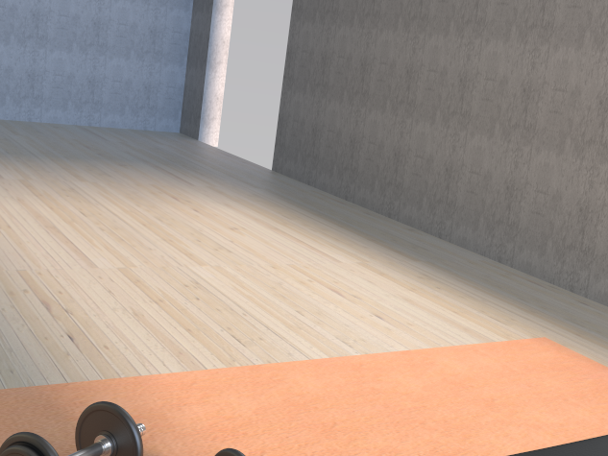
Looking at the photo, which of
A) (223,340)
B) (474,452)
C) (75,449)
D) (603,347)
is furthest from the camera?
(603,347)

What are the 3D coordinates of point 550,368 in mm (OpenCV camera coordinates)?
(828, 472, 2816)

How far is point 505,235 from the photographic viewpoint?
4280mm

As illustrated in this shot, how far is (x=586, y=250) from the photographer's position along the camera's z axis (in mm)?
3820

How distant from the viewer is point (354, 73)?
216 inches

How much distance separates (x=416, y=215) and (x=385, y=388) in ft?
8.33

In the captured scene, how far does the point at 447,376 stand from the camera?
263 centimetres

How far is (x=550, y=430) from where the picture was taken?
2314 millimetres

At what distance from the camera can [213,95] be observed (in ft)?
25.1

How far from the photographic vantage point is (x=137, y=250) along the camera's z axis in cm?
368

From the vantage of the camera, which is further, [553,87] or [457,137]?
[457,137]

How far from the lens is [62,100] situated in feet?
24.6

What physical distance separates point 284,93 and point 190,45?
1.91m

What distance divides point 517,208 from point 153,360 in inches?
91.5

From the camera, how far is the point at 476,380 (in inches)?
103

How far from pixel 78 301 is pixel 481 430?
1.42 m

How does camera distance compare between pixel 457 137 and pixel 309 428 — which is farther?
pixel 457 137

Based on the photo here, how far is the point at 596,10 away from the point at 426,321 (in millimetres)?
1708

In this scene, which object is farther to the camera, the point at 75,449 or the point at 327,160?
the point at 327,160

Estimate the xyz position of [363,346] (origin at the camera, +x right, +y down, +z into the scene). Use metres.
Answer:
(0.20, 0.39, 2.82)

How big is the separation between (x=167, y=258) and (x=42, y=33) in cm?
437

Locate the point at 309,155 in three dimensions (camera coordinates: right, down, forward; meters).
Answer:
(0.04, -0.51, 5.99)

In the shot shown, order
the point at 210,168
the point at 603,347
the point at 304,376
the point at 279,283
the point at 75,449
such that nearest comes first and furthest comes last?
1. the point at 75,449
2. the point at 304,376
3. the point at 603,347
4. the point at 279,283
5. the point at 210,168
